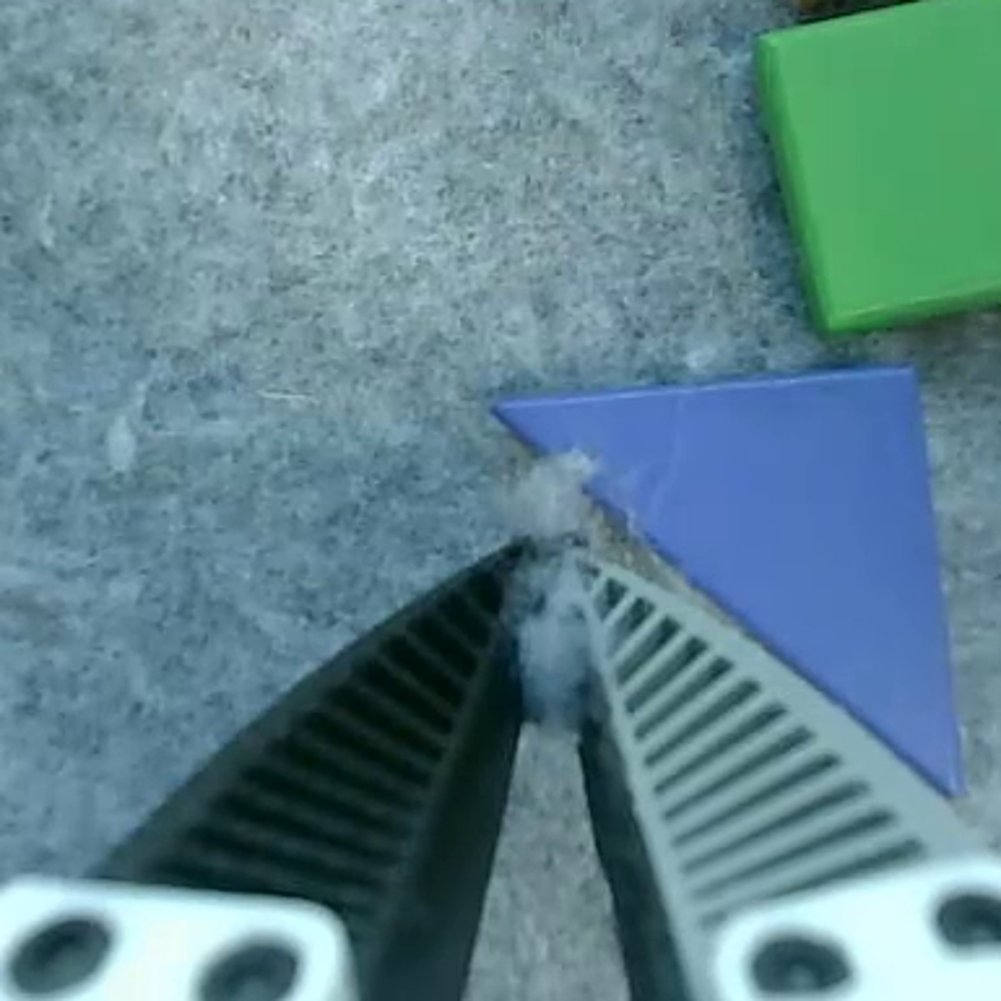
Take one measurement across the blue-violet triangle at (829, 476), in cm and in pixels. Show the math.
Actual span ≈ 3.2 cm
Opposite edges: (724, 604), (913, 376)
Span in the image = √((913 - 724)² + (604 - 376)²) = 296 px
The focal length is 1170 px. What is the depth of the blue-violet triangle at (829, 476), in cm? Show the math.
Depth = focal length × actual span / span in the image = 1170 × 3.2 / 296 = 12.6 cm
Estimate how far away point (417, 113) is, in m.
0.145
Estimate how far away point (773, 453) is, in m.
0.128
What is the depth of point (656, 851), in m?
0.081
